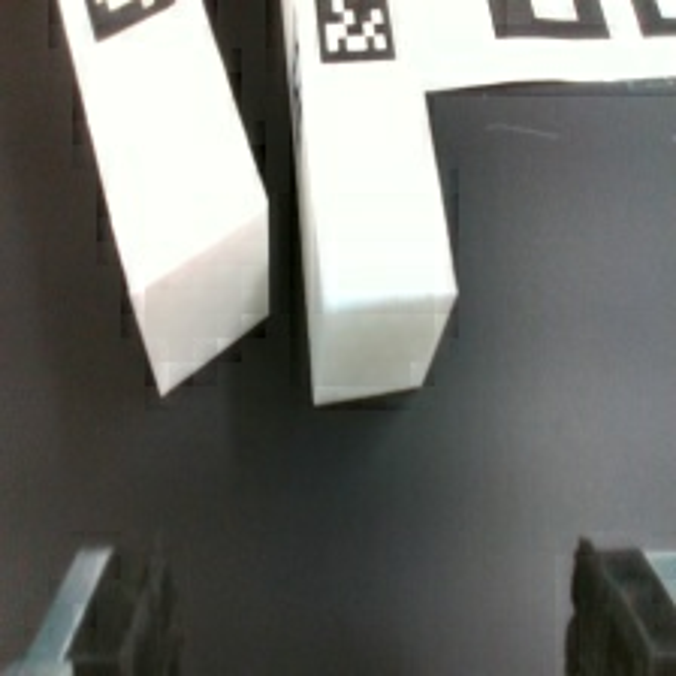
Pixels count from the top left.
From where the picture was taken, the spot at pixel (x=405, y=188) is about 11.1 centimeters away.
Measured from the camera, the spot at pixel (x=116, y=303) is 12.9 centimeters away.
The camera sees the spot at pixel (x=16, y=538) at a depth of 11.1 centimeters.
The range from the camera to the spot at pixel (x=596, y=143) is 16.4 centimeters.
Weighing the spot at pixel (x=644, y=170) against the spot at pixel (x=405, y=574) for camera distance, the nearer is the spot at pixel (x=405, y=574).
